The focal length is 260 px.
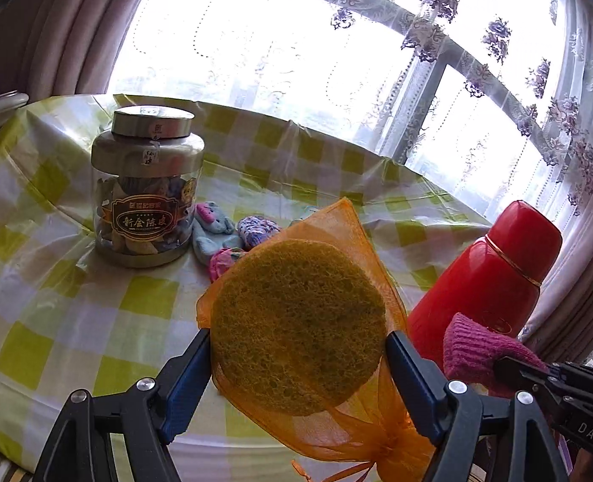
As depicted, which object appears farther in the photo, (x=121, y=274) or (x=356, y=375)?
(x=121, y=274)

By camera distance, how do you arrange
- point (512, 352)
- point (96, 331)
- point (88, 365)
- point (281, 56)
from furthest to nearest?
point (281, 56) > point (96, 331) > point (88, 365) > point (512, 352)

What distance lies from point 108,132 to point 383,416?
1.086 ft

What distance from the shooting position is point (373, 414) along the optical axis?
9.8cm

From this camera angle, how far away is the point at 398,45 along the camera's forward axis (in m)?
0.476

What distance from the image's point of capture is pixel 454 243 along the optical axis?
1.514 ft

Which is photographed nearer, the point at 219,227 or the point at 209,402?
the point at 209,402

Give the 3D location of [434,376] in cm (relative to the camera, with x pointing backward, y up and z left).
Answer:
(-7.3, -4.7, -4.9)

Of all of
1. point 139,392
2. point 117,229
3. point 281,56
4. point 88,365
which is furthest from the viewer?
point 281,56

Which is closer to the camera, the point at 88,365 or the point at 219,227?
the point at 88,365

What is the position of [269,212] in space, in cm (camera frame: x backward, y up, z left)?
(-49.2, 5.4, 5.1)

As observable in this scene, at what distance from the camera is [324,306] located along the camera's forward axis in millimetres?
102

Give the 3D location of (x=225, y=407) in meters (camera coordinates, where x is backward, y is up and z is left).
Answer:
(-0.172, -0.132, 0.058)

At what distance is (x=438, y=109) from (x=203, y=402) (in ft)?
2.786

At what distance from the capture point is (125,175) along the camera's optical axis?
0.203 m

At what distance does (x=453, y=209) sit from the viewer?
20.37 inches

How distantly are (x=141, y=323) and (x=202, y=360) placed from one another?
6.47 inches

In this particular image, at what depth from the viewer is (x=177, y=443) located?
131 millimetres

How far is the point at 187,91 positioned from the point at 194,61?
0.076 meters

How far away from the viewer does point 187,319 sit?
235mm

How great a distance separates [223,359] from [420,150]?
2.650 feet

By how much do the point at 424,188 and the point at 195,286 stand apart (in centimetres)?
58.8

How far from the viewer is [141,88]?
0.450 m
